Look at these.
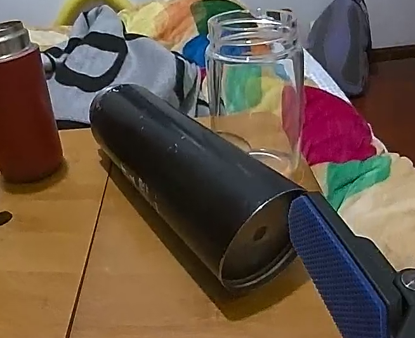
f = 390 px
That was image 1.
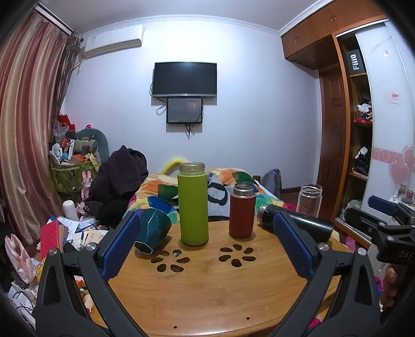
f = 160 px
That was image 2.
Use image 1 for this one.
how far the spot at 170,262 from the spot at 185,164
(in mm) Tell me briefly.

roughly 63 millimeters

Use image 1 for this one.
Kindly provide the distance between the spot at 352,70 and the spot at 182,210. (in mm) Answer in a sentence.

That's roughly 1662 millimeters.

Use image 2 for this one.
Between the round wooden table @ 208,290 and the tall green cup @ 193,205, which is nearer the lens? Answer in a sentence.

It's the round wooden table.

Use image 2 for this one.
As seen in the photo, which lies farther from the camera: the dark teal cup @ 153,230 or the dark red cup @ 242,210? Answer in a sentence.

It's the dark red cup.

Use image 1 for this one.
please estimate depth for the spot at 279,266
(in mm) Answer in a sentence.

The camera is 220 millimeters from the spot at 279,266.

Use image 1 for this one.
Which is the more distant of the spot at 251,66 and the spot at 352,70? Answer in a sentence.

The spot at 352,70 lies farther out.

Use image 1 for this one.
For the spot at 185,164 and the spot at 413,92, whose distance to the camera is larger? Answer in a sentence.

The spot at 413,92 is the farther one.

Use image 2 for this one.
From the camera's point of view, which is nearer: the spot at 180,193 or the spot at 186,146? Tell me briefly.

The spot at 180,193.

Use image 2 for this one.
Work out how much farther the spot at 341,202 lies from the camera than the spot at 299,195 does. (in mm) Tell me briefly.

807 millimeters more distance.

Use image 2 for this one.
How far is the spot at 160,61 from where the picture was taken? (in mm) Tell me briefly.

Estimated at 1509 millimeters.

